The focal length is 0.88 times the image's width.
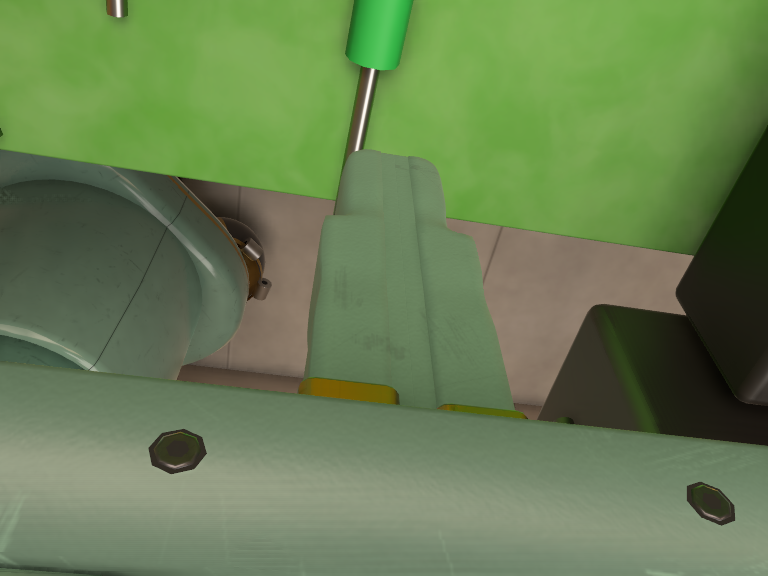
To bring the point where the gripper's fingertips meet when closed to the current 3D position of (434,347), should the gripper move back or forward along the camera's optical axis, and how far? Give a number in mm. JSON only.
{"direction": "back", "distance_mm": 56}

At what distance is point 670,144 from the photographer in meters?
0.375

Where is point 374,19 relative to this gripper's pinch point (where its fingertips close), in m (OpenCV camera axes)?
(-0.005, -0.105, 0.167)

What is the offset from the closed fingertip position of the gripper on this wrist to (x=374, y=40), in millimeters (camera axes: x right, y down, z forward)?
(-5, -97, 173)

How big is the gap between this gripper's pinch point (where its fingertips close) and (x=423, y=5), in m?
0.212

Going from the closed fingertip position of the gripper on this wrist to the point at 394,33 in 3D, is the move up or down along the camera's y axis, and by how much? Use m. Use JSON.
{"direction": "up", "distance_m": 0.101}

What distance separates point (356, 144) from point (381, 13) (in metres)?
0.072

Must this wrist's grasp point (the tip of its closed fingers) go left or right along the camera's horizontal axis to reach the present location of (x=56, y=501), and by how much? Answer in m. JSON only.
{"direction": "left", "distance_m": 0.026}

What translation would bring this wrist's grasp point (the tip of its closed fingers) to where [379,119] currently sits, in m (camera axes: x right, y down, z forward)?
(-0.003, -0.069, 0.211)

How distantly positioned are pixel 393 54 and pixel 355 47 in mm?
19

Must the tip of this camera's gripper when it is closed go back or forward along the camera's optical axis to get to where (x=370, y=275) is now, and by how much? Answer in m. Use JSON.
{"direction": "back", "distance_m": 0.045}

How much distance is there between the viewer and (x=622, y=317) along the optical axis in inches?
16.76

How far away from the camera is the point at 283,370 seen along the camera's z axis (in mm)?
1518

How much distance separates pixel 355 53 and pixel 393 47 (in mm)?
19

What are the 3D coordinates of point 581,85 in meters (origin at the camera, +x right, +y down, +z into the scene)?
(0.103, -0.106, 0.354)

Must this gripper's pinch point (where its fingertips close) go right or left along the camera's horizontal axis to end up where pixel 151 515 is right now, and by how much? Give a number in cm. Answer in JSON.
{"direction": "left", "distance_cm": 1.9}

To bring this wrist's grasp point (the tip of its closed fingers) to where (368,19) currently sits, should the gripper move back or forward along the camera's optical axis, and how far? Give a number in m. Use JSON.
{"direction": "forward", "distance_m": 0.168}

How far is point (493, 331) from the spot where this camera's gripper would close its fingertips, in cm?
5.9

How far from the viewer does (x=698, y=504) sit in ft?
0.212

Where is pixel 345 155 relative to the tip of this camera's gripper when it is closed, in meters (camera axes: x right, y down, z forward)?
(-0.022, -0.052, 0.221)
